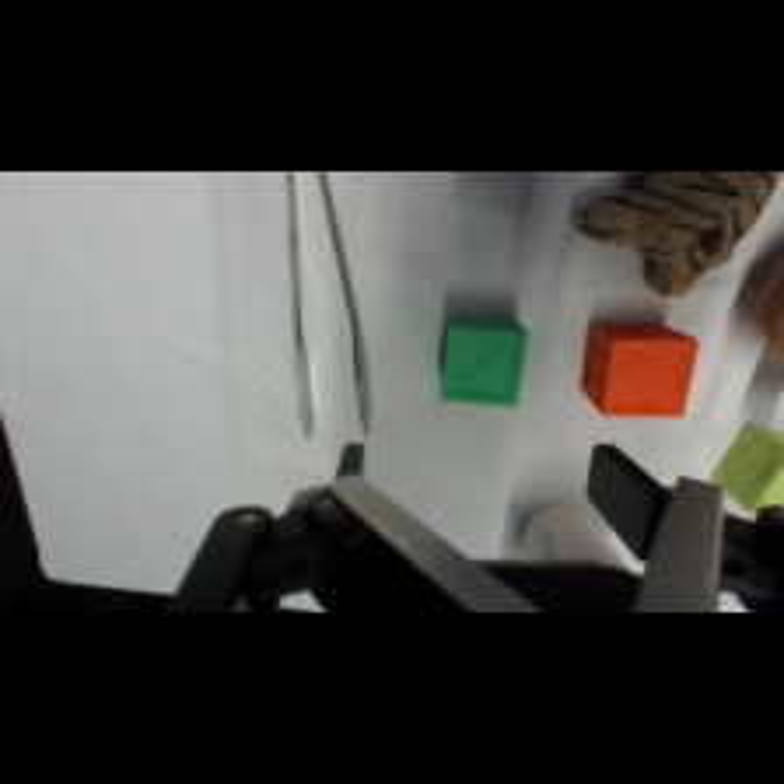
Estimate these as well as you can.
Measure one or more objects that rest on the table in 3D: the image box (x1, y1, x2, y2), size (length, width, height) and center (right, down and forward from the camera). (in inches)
orange cube block: [581, 326, 700, 416]; [2.4, 2.3, 2.0]; [6.9, -0.8, 12.3] in
green cube block: [441, 315, 528, 406]; [2.3, 2.2, 2.0]; [2.6, -1.1, 12.7] in

